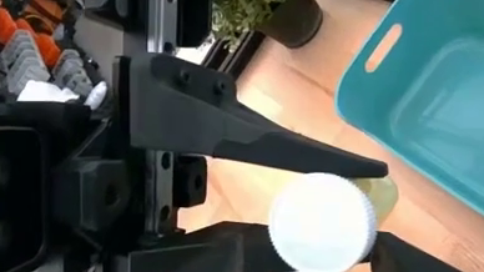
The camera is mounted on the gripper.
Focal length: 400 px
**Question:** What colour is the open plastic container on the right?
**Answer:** Teal blue

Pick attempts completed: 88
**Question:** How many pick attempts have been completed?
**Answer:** 88 pick attempts

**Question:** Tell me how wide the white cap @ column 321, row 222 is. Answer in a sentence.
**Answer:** The white cap @ column 321, row 222 measures 2.5 centimetres across.

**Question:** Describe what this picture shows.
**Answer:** A black gripper is around a container with a ribbed lid, above a wooden surface with an open plastic bin on the right and a potted plant at the top.

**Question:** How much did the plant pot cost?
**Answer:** The photo can't show what the pot cost, so I can't tell.

